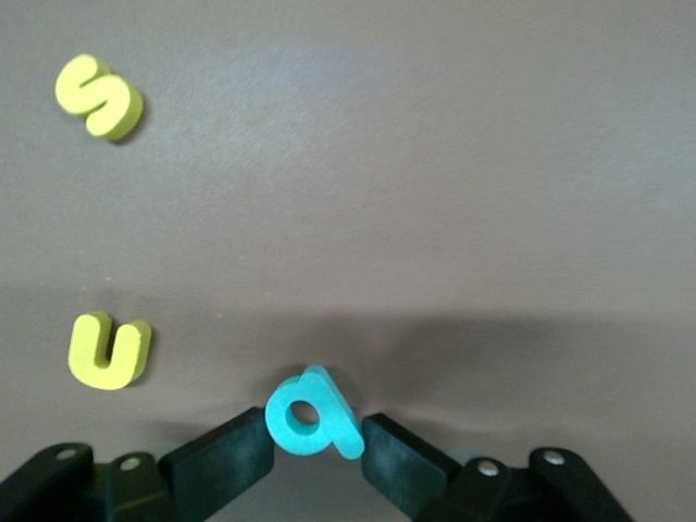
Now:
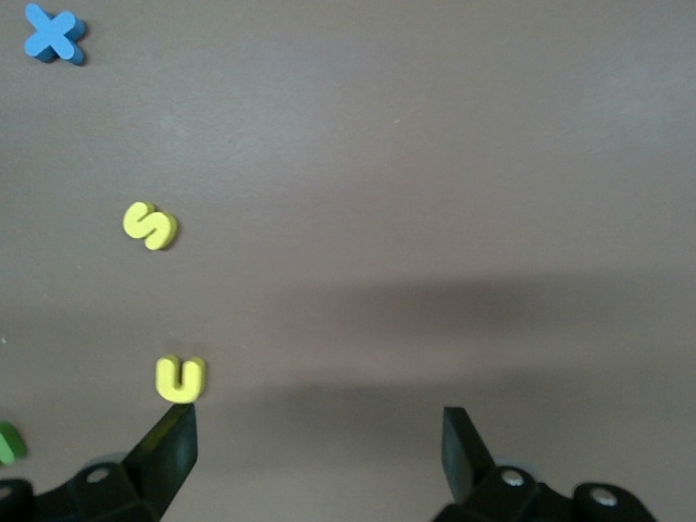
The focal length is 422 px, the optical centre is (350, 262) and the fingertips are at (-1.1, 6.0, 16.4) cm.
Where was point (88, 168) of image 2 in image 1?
out of view
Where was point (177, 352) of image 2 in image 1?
[112, 309]
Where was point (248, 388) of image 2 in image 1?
[212, 381]
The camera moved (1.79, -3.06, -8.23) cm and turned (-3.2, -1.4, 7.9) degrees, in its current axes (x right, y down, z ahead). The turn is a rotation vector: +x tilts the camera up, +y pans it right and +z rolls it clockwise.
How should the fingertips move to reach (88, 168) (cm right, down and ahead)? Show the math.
In image 1: out of view, so can't triangulate
Estimated depth: about 22.1 cm
Right of the camera: about -13.9 cm
Down from the camera: about -5.0 cm
From the fingertips = (right, down, depth) - fingertips = (-13.9, -5.0, 22.1) - (-1.1, 6.0, 16.4) = (-12.8, -11.0, 5.7) cm
If I closed now, would that point be between the fingertips? no
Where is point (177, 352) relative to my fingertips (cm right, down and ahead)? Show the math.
In image 1: (112, 309)
Lens distortion: small
Without the rotation = (112, 309) rotated by (3.2, 1.4, -7.9) degrees = (134, 316)
Disparity in x = 134 - 177 = -43 px
Pixels from centre = 134 - 350 = -216 px
Depth = (focal length * move right - pixels from centre * move ahead) / disparity = (422 * 1.79 - (-216) * (-8.23)) / (-43) = (755.38 - 1777.68) / (-43) = -1022.3 / (-43) = 23.8 cm
Right of the camera = (x - centre x) * depth / focal length = (177 - 350) * 23.8 / 422 = -9.8 cm
Down from the camera = (y - centre y) * depth / focal length = (352 - 262) * 23.8 / 422 = 5.1 cm
From the fingertips = (right, down, depth) - fingertips = (-9.8, 5.1, 23.8) - (-1.1, 6.0, 16.4) = (-8.7, -0.9, 7.4) cm
If I closed now, would that point be between the fingertips? no
